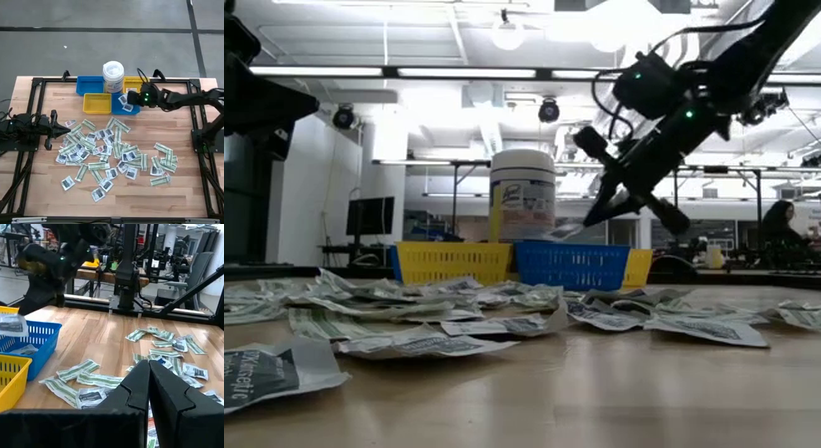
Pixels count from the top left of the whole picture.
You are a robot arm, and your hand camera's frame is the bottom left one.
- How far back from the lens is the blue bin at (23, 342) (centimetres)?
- approx. 47.5 centimetres
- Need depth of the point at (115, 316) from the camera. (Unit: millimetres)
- approx. 717 millimetres
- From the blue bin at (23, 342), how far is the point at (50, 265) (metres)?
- approx. 0.207 metres
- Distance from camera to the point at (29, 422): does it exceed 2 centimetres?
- yep
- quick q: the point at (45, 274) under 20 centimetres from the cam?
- nope
